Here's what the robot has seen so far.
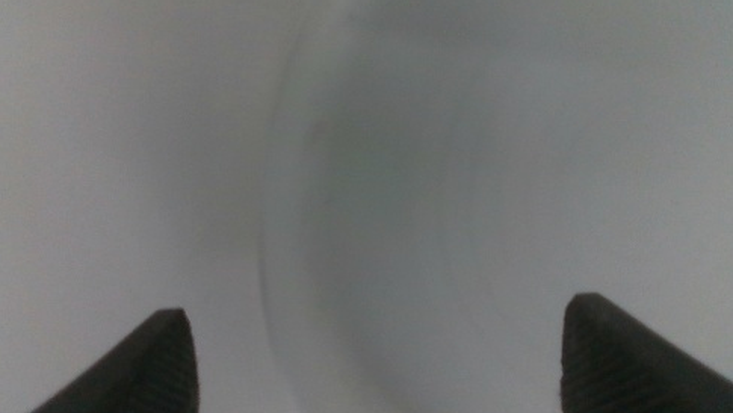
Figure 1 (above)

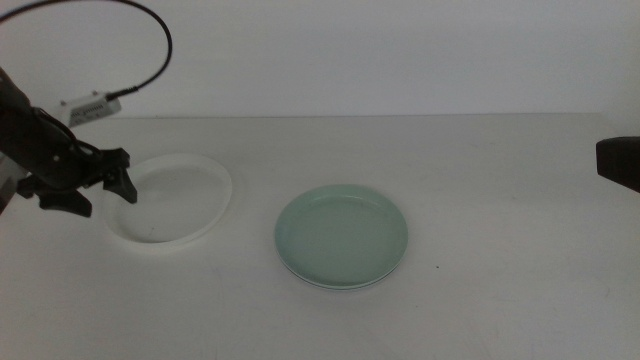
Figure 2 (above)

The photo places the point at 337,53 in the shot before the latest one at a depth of 14 cm.
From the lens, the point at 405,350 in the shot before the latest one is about 15 cm away.
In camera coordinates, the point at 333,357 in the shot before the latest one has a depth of 15 cm.
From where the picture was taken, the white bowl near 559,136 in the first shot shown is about 15 cm away.
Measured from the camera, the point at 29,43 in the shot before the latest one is 13 cm away.
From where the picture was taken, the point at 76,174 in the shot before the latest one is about 13 cm away.
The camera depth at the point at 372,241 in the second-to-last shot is 14 cm.
